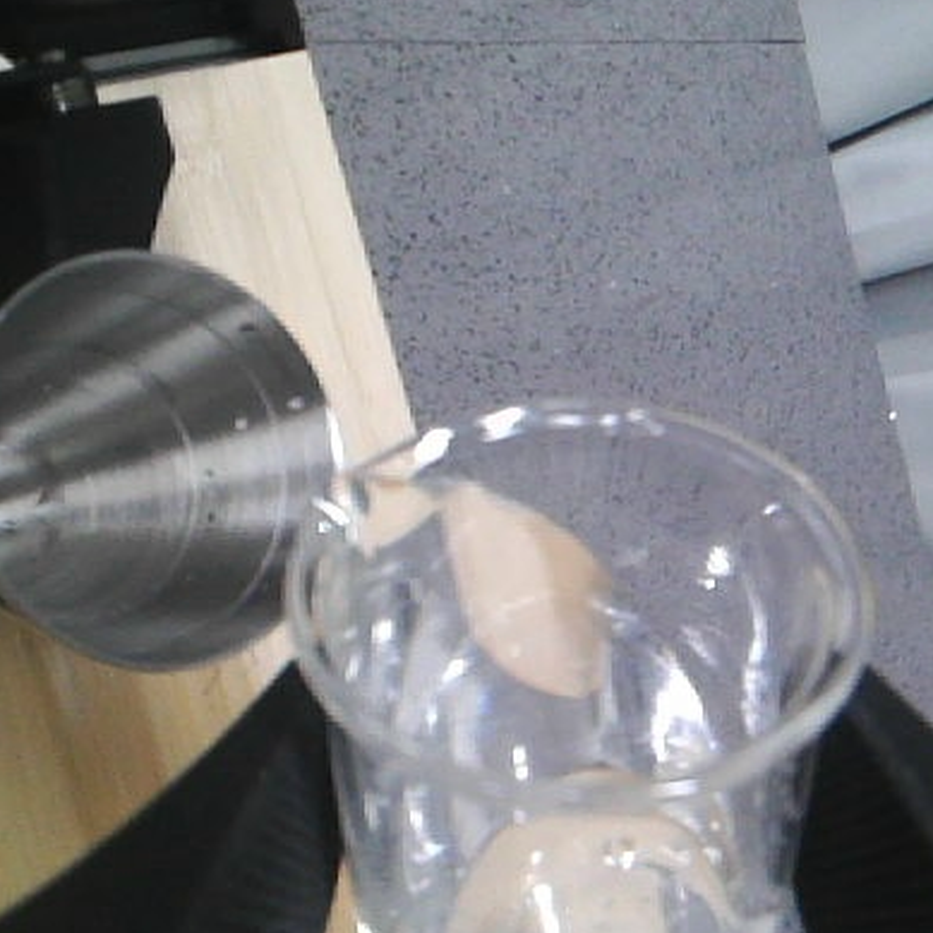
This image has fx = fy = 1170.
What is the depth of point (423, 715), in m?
0.131
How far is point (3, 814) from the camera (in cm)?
23.8
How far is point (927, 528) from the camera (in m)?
0.591
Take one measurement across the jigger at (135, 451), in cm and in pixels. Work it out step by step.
Physical size: about 4.5 cm
Opposite edges: (64, 642), (205, 267)
Apparent size = sqrt((205 - 64)^2 + (642 - 267)^2) = 401 px
